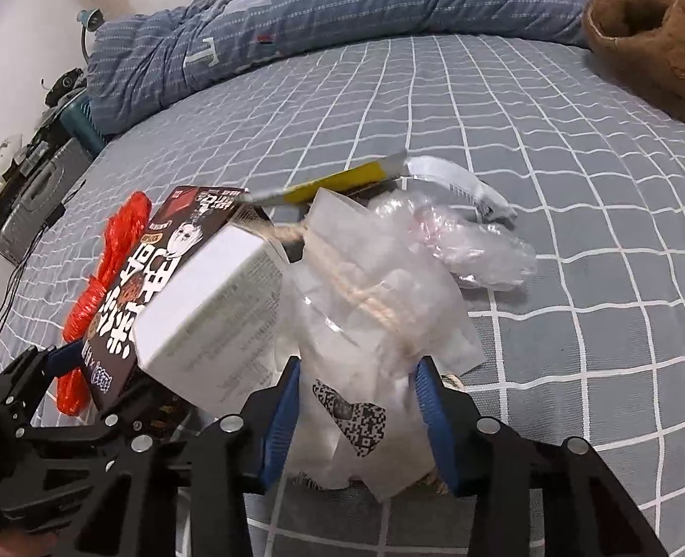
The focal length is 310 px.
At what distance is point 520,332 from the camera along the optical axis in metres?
0.132

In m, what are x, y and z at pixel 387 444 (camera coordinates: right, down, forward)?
(0.015, 0.058, 0.098)

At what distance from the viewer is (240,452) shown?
6.6 cm

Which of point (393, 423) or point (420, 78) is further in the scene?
point (420, 78)

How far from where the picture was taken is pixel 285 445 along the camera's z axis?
0.080 meters

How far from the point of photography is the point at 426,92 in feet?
1.063

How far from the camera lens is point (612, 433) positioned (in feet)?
0.289

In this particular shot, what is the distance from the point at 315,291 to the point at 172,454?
7.7 centimetres

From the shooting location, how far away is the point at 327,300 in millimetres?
117

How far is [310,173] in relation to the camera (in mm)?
256

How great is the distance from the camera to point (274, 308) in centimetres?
11.8

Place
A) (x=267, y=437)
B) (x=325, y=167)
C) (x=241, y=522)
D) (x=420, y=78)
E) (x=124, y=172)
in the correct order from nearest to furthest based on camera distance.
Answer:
(x=241, y=522) < (x=267, y=437) < (x=325, y=167) < (x=420, y=78) < (x=124, y=172)

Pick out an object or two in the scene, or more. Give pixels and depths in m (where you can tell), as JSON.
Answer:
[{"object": "white carton", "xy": [204, 319], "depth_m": 0.104}, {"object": "crumpled clear plastic bag", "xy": [381, 308]}, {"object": "yellow wrapper", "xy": [341, 185]}, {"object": "white wrapper strip", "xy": [456, 185]}]

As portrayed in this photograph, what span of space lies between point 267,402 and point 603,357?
0.152 m

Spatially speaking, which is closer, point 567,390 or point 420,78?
point 567,390

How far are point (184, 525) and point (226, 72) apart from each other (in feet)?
2.996

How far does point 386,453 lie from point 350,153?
0.782 ft

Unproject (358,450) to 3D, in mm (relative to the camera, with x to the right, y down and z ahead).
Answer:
(5, 60, 98)
